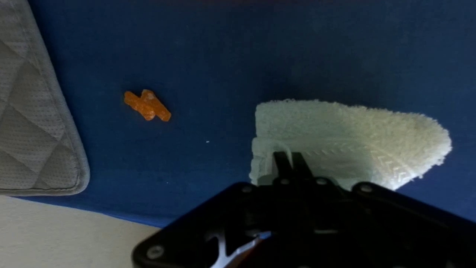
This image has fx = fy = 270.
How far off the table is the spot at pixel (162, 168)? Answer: approx. 0.0 centimetres
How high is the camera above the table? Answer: approx. 21.1 centimetres
